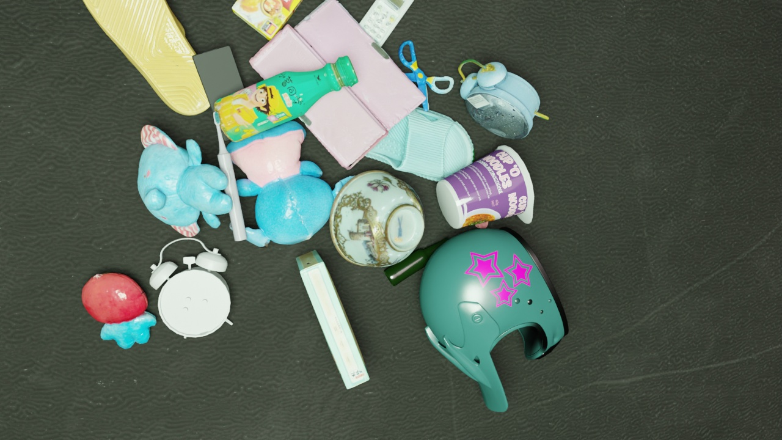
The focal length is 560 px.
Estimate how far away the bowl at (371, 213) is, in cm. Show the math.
Endpoints: (376, 170), (376, 267)
Real span: about 15.2 cm
Apparent span = 267 - 170 = 97 px
Depth = focal length * real span / apparent span = 560 * 15.2 / 97 = 87.8 cm
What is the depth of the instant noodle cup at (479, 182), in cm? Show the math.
Endpoints: (436, 187), (533, 187)
Real span: about 15.8 cm
Apparent span = 533 - 436 = 97 px
Depth = focal length * real span / apparent span = 560 * 15.8 / 97 = 91.2 cm
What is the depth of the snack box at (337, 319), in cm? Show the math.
Endpoints: (306, 253), (359, 384)
Real span: about 22.3 cm
Apparent span = sqrt((359 - 306)^2 + (384 - 253)^2) = 141 px
Depth = focal length * real span / apparent span = 560 * 22.3 / 141 = 88.6 cm
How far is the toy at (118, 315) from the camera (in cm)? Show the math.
Endpoints: (99, 273), (138, 343)
Real span: about 12.4 cm
Apparent span = sqrt((138 - 99)^2 + (343 - 273)^2) = 80 px
Depth = focal length * real span / apparent span = 560 * 12.4 / 80 = 86.8 cm
